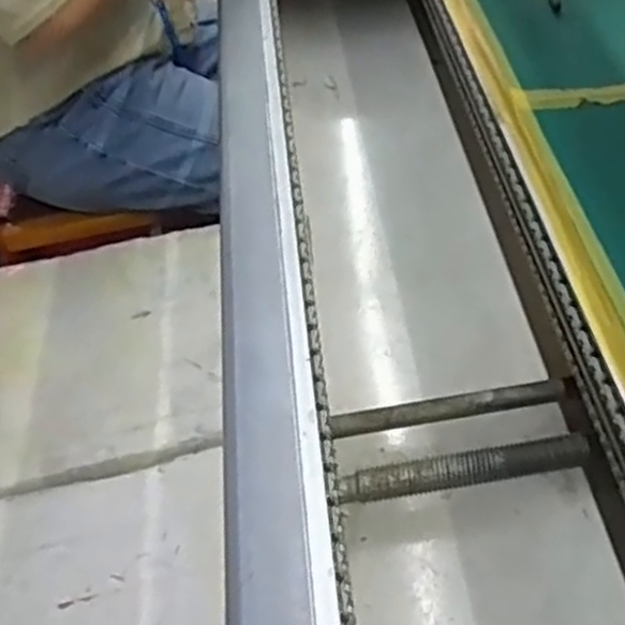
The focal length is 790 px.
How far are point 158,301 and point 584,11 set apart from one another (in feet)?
1.581

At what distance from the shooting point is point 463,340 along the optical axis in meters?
0.569

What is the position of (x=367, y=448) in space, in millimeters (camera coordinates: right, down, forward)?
(36, 89, 516)

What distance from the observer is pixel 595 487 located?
0.468 meters

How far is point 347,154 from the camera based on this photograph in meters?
0.745

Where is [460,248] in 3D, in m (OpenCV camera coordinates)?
(0.120, -0.052, 0.633)

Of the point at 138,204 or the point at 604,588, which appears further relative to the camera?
the point at 138,204

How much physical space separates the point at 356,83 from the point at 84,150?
0.332 metres

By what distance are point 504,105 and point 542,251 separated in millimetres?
142

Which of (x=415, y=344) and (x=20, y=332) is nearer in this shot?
(x=415, y=344)

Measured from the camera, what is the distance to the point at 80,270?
867mm

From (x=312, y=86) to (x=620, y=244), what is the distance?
1.544 ft

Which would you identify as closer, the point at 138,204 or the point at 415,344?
the point at 415,344

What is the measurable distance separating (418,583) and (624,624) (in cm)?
11.3

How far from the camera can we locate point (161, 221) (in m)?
1.021

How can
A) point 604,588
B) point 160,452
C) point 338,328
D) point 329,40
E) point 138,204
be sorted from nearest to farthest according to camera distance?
point 604,588 → point 338,328 → point 160,452 → point 329,40 → point 138,204

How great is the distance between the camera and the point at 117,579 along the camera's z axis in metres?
0.624

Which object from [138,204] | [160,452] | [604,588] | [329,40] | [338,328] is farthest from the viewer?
[138,204]

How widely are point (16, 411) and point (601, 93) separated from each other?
0.573 m

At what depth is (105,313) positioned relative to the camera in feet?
2.652

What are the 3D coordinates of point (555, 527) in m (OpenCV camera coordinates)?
(0.144, 0.127, 0.459)

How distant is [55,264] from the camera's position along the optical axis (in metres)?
0.887

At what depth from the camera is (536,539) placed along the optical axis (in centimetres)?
45.6
